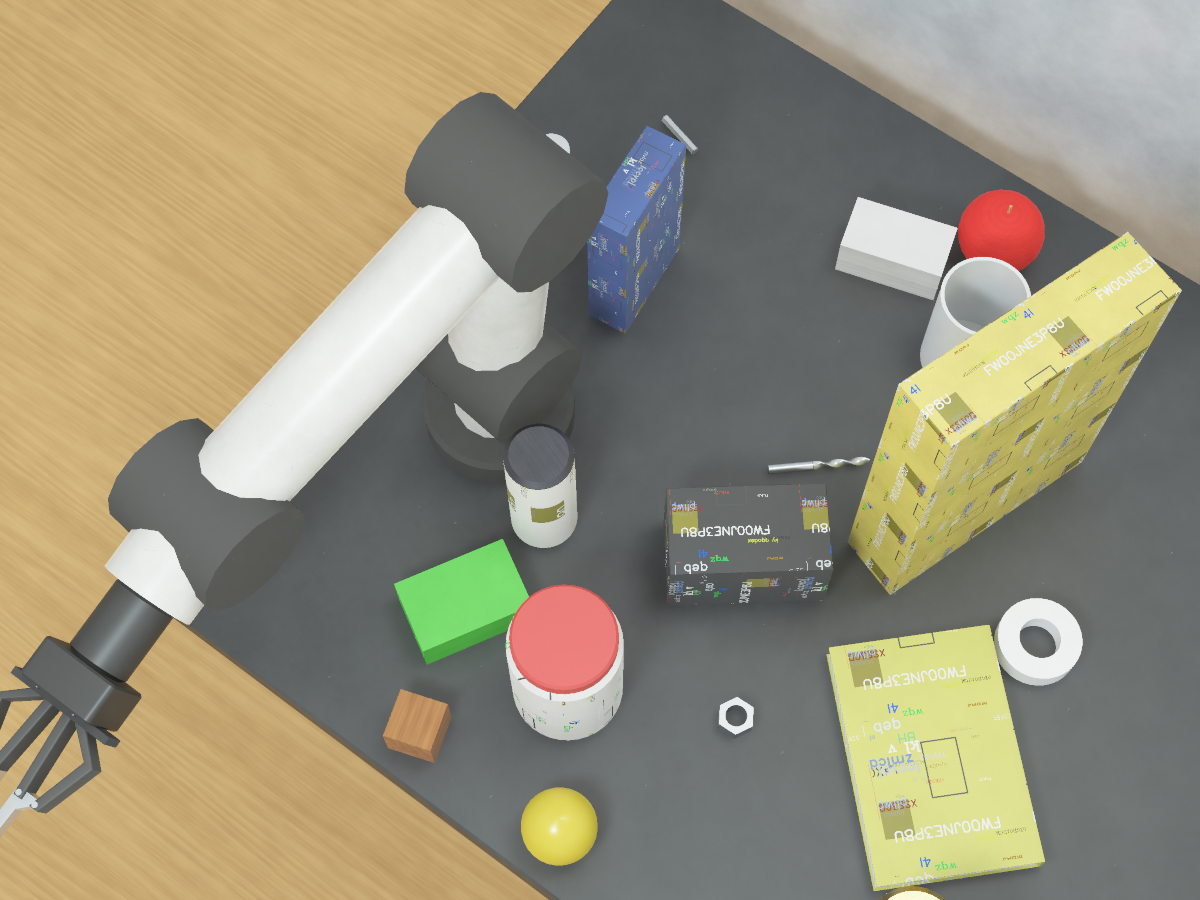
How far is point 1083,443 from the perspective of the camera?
59.22 inches

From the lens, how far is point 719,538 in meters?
1.460

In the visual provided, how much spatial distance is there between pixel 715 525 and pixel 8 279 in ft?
4.304

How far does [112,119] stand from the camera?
8.297 ft

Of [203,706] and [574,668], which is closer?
[574,668]

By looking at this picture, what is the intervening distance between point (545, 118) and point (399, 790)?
0.851 meters

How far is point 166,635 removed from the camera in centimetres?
225.2

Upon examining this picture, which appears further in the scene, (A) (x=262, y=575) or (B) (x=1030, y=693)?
(B) (x=1030, y=693)

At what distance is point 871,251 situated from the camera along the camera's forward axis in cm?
159.2

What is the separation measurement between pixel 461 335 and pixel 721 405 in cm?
27.3

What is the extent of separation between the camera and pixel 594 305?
1595mm

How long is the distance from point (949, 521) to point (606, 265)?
0.335 m

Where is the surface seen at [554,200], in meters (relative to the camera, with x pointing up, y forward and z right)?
(0.161, 1.242, -0.029)

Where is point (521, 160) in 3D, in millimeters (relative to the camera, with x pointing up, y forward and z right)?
(188, 1254, -51)

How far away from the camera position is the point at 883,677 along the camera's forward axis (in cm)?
147.4

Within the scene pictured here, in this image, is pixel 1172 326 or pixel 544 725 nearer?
pixel 544 725

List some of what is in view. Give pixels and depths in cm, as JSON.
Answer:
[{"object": "block", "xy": [417, 725], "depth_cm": 144.2}, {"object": "book", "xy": [933, 758], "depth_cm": 144.9}]

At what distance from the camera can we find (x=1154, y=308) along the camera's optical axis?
1.282 m
